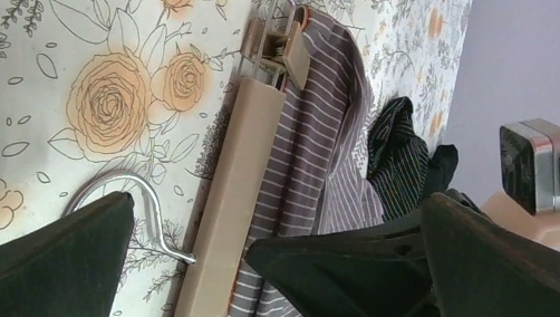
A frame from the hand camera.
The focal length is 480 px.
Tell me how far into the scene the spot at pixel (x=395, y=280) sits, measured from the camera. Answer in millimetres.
243 mm.

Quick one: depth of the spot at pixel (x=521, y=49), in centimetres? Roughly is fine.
82 cm.

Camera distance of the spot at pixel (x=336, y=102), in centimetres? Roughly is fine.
31 cm.

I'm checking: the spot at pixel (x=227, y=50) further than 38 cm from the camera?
Nope.

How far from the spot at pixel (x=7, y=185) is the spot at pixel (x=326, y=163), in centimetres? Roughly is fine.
20 cm.

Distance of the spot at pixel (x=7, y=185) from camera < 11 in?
Yep.

